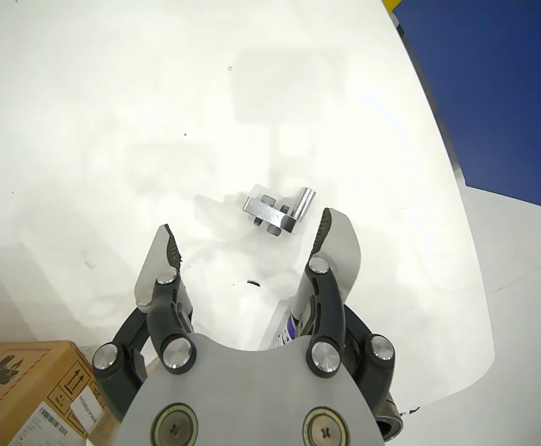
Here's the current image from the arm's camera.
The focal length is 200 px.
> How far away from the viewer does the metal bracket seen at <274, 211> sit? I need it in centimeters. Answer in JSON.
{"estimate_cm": 13.2}
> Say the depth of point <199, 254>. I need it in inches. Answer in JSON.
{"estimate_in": 6.9}
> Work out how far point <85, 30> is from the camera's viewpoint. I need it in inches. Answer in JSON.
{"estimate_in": 4.8}
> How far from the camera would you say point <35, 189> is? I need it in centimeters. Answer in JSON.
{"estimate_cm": 16.6}
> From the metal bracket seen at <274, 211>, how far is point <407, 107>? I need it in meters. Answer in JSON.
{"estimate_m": 0.114}
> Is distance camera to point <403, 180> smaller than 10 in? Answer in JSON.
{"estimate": true}
